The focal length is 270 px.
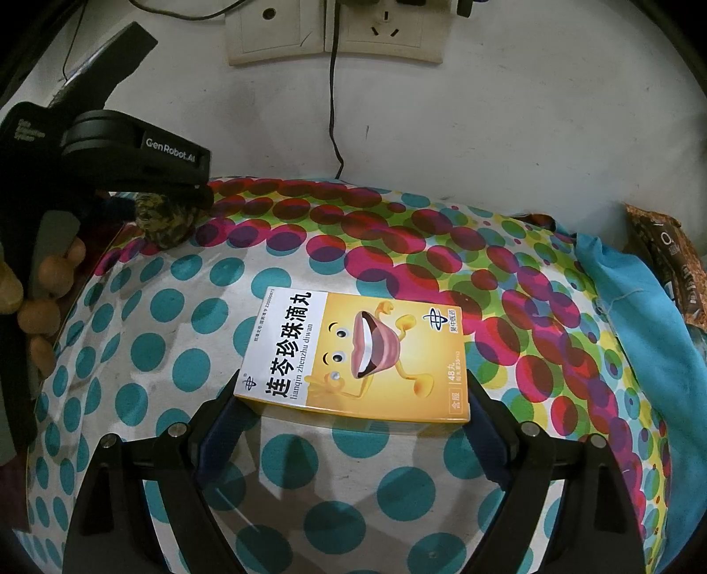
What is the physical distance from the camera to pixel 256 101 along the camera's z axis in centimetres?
17.5

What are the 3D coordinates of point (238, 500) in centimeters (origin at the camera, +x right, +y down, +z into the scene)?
(-4.8, 8.3, 8.3)

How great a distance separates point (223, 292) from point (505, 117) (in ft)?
0.77

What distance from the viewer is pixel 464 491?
0.285 ft

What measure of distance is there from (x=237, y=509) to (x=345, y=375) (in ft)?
0.25

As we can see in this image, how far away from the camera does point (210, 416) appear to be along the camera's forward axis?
0.07 metres

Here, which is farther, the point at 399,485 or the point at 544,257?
the point at 544,257

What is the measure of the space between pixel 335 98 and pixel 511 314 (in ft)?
0.65

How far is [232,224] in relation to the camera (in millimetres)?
187

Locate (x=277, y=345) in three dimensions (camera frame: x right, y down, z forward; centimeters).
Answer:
(-2.8, 1.7, 9.7)

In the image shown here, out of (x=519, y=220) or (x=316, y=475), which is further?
(x=519, y=220)

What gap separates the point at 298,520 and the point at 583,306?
0.22 meters

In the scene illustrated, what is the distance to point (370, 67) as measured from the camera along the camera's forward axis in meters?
0.14

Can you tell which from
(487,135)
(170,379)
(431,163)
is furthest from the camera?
(431,163)

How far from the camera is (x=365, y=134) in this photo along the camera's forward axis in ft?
0.62

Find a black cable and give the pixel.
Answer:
(332, 110)

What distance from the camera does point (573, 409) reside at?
0.342 feet

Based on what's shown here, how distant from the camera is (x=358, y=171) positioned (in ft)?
0.71
